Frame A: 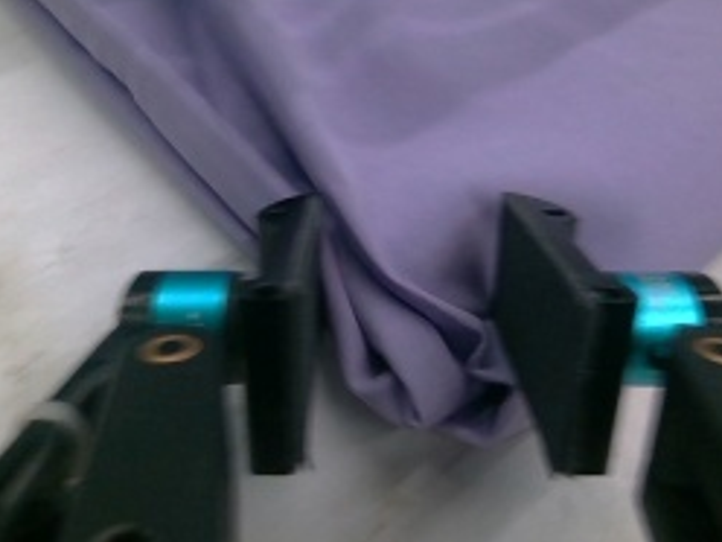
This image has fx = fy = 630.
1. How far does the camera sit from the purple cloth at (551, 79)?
The purple cloth at (551, 79) sits about 130 mm away.
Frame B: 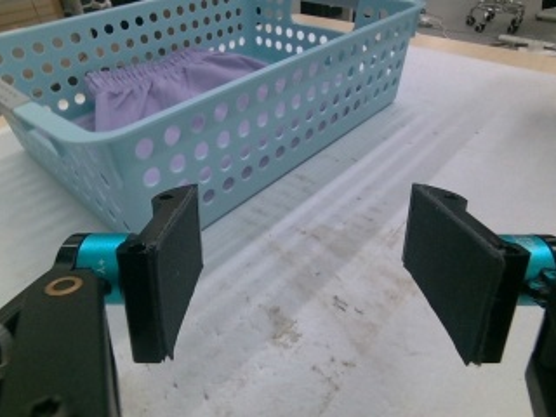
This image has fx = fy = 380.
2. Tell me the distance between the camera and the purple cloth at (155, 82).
317 mm from the camera.
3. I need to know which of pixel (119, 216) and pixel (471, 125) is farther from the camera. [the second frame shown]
Pixel (471, 125) is the farther one.
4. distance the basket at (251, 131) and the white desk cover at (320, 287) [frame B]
approx 98 mm
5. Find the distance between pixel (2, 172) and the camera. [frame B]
285 mm, roughly.
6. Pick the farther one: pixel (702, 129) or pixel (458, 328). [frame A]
Pixel (702, 129) is further.
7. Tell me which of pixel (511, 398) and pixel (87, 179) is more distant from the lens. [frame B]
I'd go with pixel (87, 179).
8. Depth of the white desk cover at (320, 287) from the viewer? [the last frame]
About 197 mm from the camera.
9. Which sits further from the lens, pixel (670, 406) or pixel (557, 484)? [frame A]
That would be pixel (557, 484).
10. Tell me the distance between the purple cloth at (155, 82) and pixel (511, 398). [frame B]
316 mm
